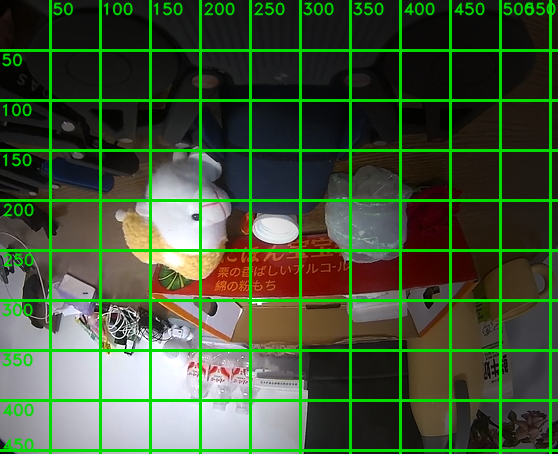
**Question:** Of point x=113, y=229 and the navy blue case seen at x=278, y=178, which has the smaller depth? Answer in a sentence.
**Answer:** The navy blue case seen at x=278, y=178 is nearer the lens.

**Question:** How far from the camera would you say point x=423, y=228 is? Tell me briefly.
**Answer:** 7.0 inches, roughly.

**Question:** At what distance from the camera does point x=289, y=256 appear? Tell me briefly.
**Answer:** About 9.2 inches.

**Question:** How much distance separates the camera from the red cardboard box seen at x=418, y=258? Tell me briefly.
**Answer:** Maybe 7.7 inches.

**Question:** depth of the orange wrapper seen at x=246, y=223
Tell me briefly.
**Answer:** 9.4 inches or so.

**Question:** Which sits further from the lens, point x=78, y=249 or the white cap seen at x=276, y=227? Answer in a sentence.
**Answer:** I'd go with point x=78, y=249.

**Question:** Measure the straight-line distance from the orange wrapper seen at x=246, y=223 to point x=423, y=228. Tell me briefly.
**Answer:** Around 6.0 inches, point to point.

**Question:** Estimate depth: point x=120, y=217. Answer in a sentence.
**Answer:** Point x=120, y=217 sits about 8.4 inches away.

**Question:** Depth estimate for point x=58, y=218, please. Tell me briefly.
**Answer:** Roughly 11.1 inches.

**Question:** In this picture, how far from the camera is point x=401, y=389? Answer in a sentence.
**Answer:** Point x=401, y=389 sits about 15.6 inches away.

